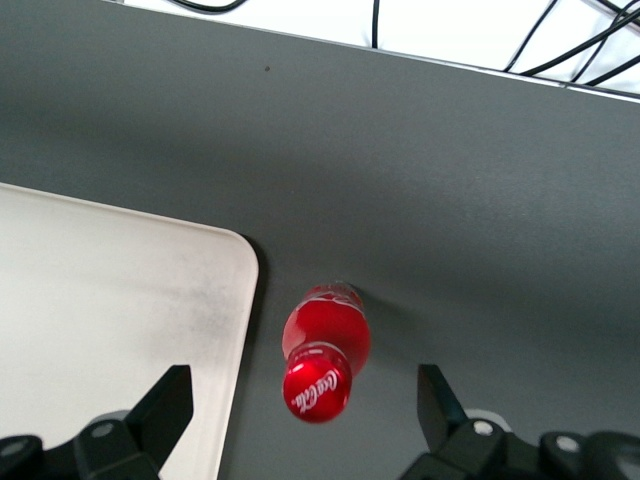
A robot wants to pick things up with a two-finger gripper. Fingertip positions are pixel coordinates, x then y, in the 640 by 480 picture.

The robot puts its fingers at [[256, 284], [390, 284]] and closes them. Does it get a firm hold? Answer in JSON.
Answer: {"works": false, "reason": "misses"}

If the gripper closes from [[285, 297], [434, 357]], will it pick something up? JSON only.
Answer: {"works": false, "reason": "slips"}

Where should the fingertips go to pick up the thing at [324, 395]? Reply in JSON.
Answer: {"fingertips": [[266, 358], [372, 375]]}

